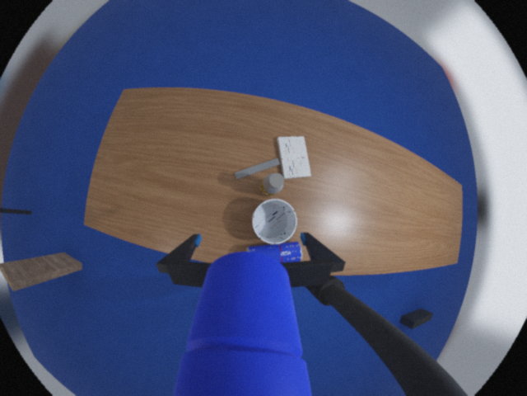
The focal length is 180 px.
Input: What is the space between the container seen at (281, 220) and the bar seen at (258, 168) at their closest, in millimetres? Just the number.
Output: 82
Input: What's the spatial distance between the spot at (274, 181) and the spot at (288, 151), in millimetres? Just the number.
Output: 154
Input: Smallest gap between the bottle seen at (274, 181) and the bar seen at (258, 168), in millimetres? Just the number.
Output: 27
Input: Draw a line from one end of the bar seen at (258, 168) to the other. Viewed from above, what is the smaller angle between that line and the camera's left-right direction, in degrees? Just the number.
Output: 21
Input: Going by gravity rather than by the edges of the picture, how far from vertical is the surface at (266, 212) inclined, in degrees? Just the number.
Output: 90
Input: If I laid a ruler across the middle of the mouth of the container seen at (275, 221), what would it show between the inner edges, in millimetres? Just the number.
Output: 96
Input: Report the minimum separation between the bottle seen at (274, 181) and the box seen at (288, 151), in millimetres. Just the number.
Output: 26
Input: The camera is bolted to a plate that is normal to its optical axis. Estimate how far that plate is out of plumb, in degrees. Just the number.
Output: 81
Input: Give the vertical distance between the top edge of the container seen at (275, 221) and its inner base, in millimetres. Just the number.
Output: 69
